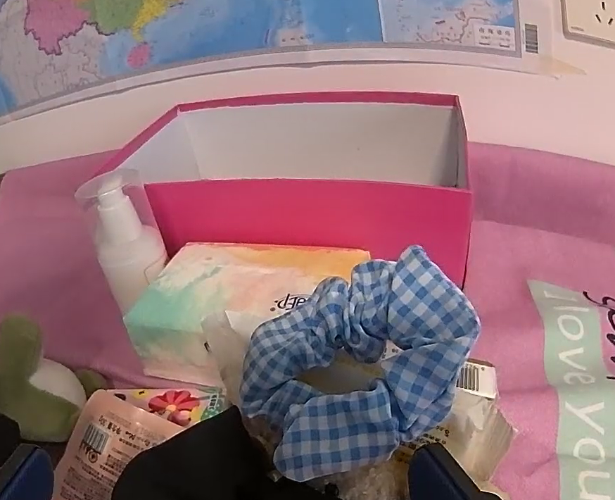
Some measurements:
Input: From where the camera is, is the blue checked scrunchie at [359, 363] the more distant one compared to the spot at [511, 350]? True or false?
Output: False.
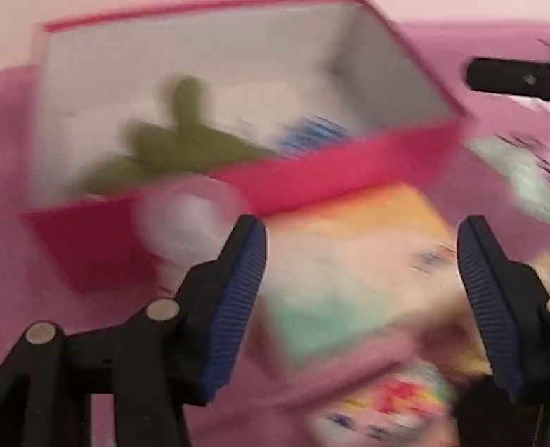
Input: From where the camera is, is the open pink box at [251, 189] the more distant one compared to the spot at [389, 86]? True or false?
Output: False.
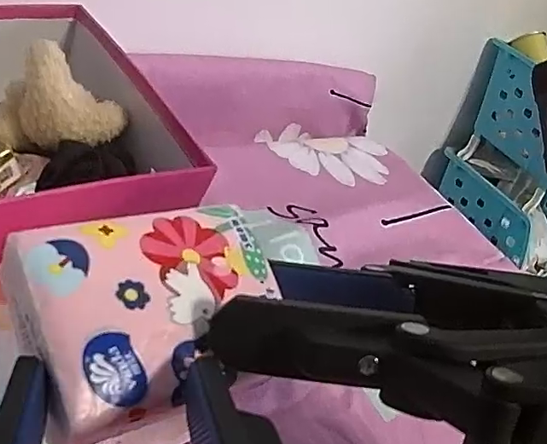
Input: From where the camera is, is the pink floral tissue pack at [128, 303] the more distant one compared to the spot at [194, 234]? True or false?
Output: False.
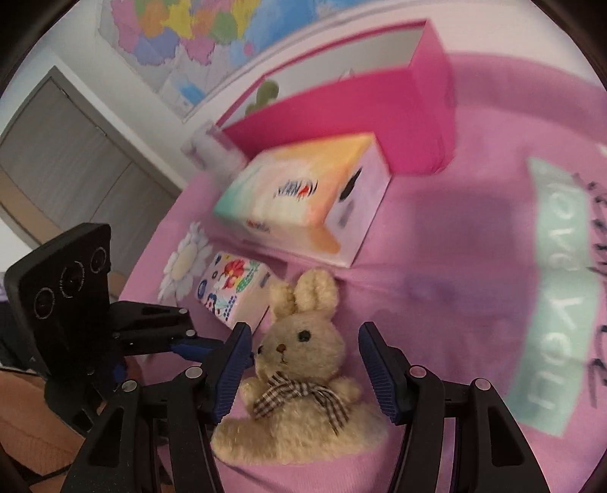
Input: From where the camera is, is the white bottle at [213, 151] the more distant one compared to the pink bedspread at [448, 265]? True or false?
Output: True.
